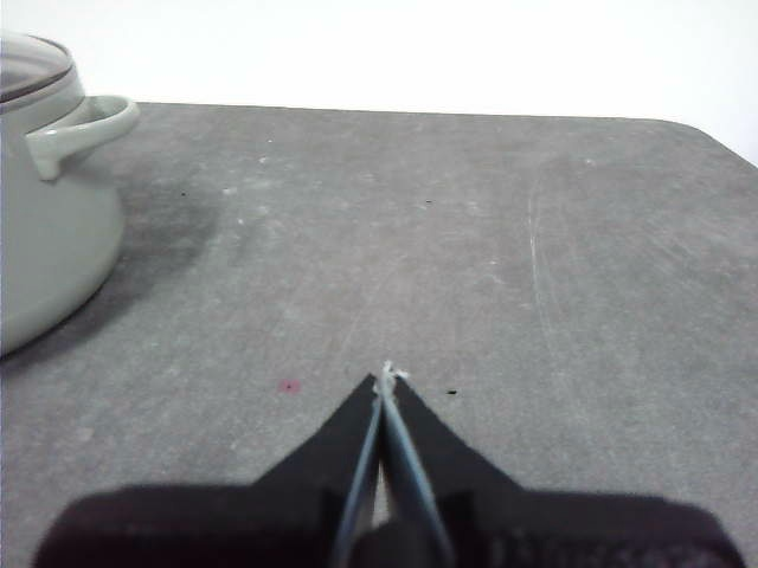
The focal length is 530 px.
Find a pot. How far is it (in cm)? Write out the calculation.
Location: (62, 206)
Opposite edges: (69, 55), (69, 312)
Apparent span = 312 − 55 = 257 px
Actual span ≈ 15.0 cm
Depth = focal length × actual span ÷ apparent span = 530 × 15.0 ÷ 257 = 30.9 cm
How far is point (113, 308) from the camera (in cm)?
34.3
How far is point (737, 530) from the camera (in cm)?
22.9
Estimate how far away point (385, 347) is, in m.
0.32
